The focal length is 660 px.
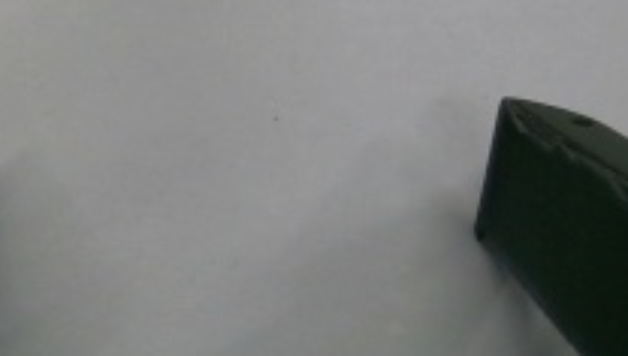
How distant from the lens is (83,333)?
0.095m

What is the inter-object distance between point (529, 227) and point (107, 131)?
0.066 meters

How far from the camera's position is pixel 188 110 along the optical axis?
113 millimetres

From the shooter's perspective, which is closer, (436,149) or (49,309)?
(49,309)

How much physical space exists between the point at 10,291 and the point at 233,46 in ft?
0.190

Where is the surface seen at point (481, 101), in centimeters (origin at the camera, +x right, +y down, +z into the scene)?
(2.9, -1.4, 12.5)

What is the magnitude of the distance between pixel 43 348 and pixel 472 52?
91 millimetres

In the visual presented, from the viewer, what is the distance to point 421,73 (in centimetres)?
12.5

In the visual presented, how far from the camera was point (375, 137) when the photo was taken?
0.118 meters

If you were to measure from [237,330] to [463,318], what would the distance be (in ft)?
0.115

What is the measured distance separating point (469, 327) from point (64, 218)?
0.215ft

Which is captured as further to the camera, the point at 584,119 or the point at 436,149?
the point at 436,149

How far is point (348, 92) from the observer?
120mm

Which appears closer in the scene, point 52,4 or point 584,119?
point 584,119

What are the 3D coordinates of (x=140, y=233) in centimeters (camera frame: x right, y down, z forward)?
(-2.8, 0.9, 10.3)

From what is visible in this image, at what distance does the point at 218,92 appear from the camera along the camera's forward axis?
0.115m

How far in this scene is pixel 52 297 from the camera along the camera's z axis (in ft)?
0.316

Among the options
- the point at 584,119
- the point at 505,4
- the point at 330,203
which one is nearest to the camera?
the point at 584,119

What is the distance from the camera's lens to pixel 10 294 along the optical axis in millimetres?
95

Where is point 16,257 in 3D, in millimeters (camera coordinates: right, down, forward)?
(-47, 13, 97)

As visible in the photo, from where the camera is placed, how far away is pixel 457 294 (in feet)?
0.359

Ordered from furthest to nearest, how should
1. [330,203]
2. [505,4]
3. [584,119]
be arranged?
[505,4] > [330,203] > [584,119]

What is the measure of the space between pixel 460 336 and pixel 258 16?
0.065m
